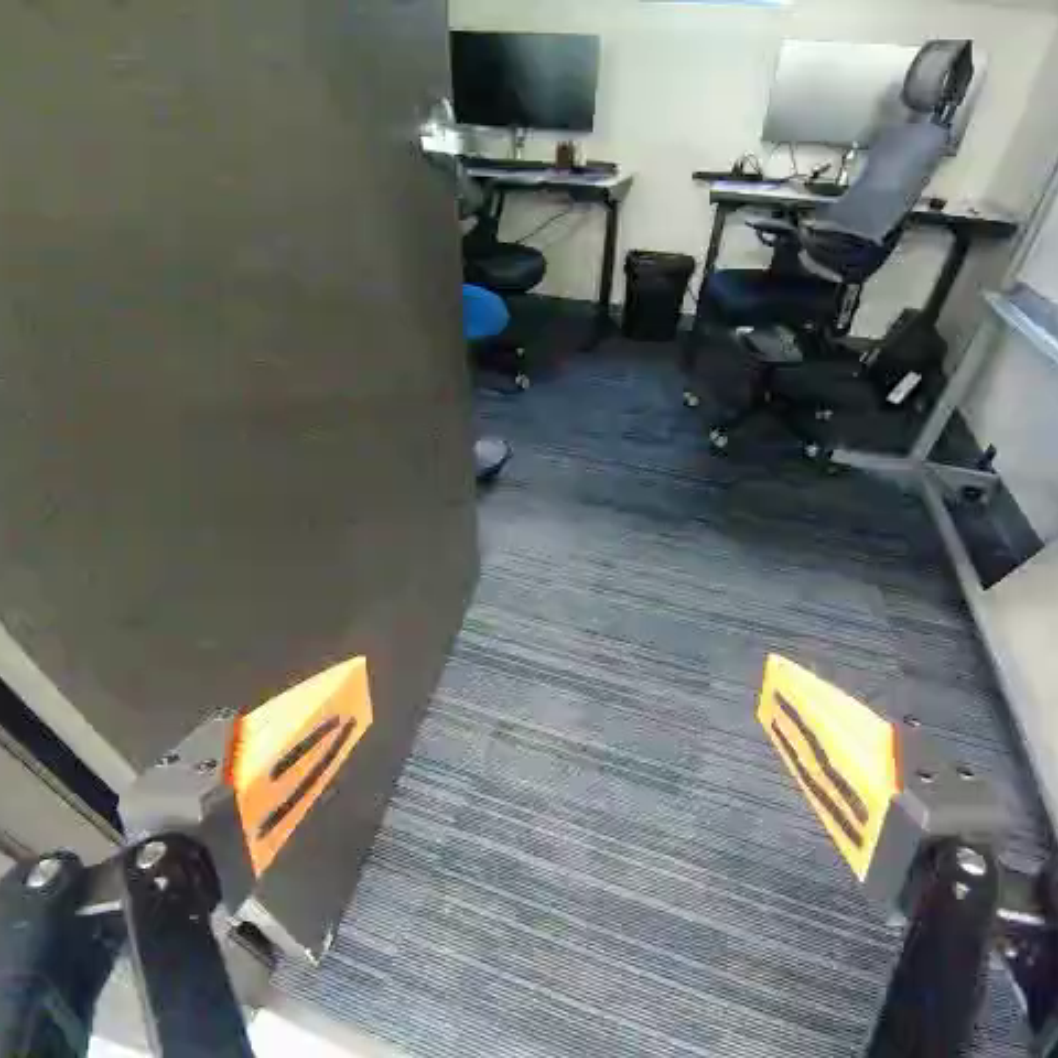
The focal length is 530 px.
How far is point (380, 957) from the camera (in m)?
0.823
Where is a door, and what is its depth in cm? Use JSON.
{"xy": [162, 333], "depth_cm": 37.7}
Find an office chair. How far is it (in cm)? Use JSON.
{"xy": [867, 199], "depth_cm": 173.3}
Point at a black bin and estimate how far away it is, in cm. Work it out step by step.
Position in the image: (657, 292)
Opposite edges: (626, 293), (683, 299)
Size in pixels = sqrt((683 - 626)**2 + (299 - 293)**2) = 57 px
Actual size ~ 31.4 cm
Distance = focal length * actual size / size in pixels = 530 * 31.4 / 57 = 292.0 cm
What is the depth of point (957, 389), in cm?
167.9
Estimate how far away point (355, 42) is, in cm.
54.4
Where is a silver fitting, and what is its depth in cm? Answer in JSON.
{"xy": [444, 135], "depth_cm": 72.6}
